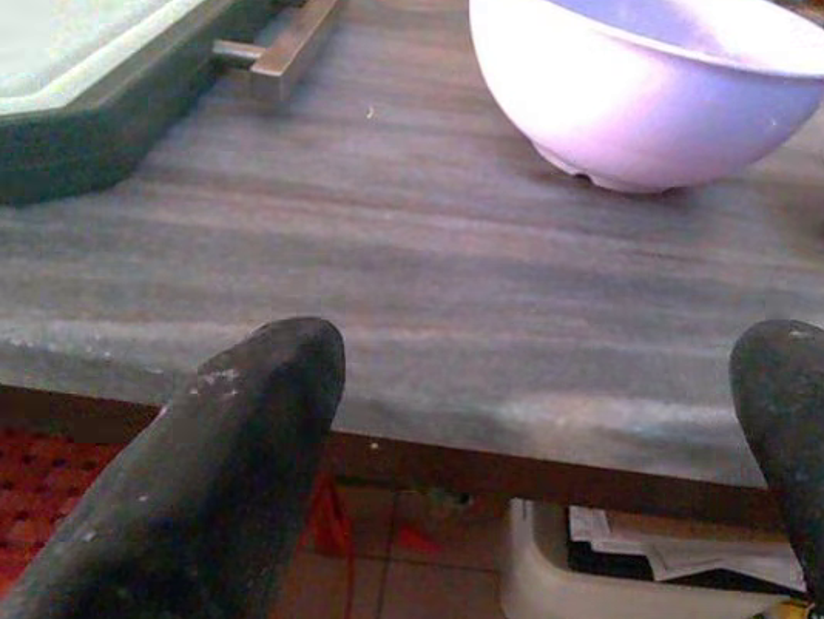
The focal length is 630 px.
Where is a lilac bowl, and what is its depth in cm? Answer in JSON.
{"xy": [648, 74], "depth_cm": 18.0}
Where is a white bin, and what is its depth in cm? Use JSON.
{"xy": [618, 582], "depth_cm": 64.0}
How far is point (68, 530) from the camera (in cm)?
5.7
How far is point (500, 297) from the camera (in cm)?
17.4
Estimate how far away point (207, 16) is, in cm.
22.9
